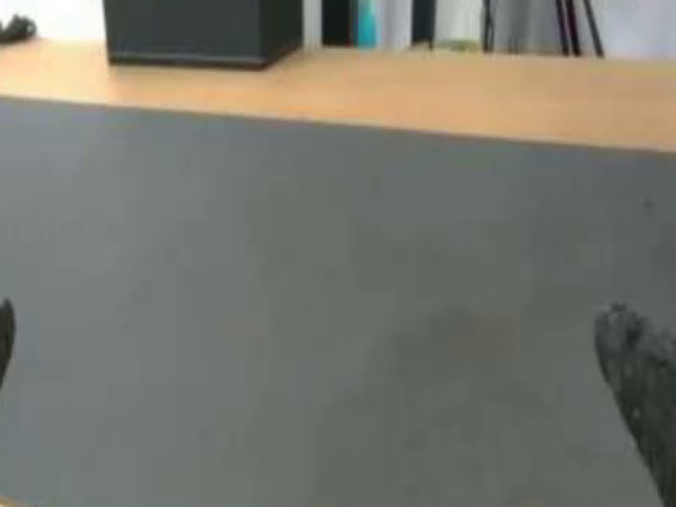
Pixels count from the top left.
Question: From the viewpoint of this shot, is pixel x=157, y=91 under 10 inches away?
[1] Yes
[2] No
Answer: [2]

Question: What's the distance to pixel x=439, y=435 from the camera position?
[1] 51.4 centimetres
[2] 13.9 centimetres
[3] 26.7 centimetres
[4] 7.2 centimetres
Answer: [3]

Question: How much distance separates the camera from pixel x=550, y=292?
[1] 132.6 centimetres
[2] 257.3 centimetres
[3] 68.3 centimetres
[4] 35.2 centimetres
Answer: [4]

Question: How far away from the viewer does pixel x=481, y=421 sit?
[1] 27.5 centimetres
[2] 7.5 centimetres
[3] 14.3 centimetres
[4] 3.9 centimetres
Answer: [1]

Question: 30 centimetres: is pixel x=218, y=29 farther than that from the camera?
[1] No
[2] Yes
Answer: [2]

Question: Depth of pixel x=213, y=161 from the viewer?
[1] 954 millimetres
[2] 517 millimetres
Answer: [2]

